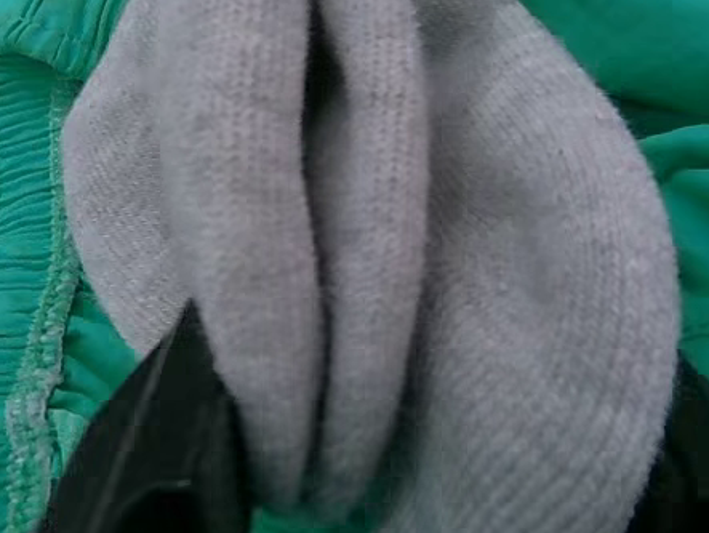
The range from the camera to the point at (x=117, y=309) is 104 millimetres.
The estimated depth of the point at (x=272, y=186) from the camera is 63 millimetres.
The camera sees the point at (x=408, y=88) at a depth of 70 millimetres.
